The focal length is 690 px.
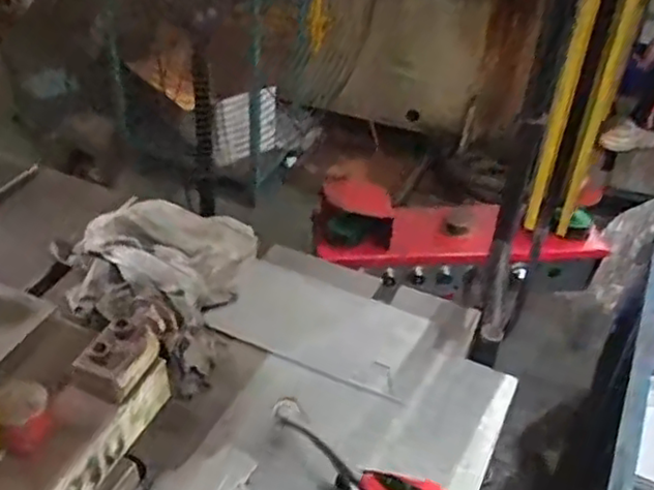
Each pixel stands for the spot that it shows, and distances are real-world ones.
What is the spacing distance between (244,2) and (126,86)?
599 millimetres

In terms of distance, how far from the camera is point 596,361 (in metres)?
2.091

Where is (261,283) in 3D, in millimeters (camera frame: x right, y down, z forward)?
(-81, 48, 854)

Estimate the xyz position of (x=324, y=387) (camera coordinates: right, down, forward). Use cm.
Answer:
(-0.3, 15.5, 75.4)

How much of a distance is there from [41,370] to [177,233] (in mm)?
330

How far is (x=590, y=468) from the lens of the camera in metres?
2.105

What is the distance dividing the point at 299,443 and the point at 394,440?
108mm

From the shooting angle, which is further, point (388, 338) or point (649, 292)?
point (649, 292)

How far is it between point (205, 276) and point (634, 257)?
1131 millimetres

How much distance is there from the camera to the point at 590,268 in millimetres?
1450

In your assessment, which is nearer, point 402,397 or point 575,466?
point 402,397

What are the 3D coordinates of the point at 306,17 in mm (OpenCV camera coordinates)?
(-79, -892, 2708)

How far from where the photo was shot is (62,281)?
88.0 cm

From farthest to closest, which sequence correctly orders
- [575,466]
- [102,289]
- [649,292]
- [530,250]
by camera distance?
[575,466] → [649,292] → [530,250] → [102,289]

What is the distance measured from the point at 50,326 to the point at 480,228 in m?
0.941

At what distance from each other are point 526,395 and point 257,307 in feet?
5.227

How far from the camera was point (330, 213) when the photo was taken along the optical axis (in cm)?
133.3

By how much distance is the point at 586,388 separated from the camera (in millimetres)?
2195

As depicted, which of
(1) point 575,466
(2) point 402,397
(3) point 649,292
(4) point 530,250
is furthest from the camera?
(1) point 575,466

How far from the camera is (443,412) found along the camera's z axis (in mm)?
735

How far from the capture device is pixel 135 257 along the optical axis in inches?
32.20

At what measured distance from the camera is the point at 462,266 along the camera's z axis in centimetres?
136.5
